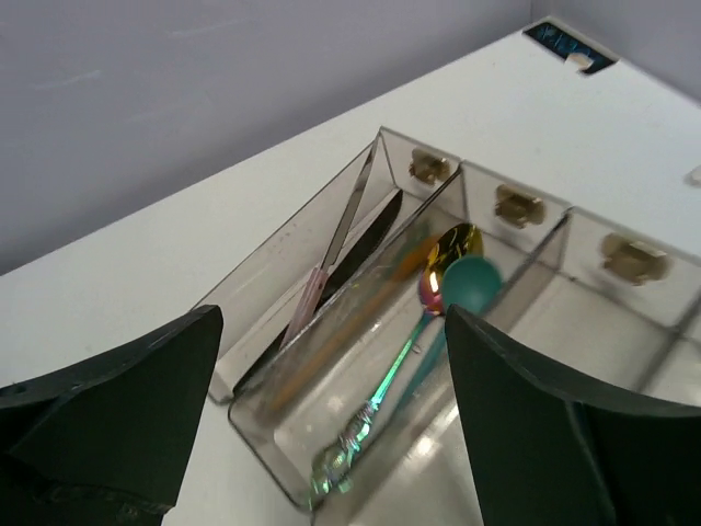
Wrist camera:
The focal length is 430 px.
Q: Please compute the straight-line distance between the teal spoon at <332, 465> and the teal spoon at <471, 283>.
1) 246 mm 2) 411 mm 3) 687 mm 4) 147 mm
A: 4
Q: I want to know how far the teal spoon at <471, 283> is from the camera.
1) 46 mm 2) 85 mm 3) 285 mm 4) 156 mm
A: 3
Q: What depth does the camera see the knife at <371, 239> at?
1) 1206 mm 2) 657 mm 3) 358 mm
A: 3
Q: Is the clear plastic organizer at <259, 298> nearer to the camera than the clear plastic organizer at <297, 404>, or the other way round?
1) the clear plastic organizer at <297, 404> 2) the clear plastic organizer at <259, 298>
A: 1
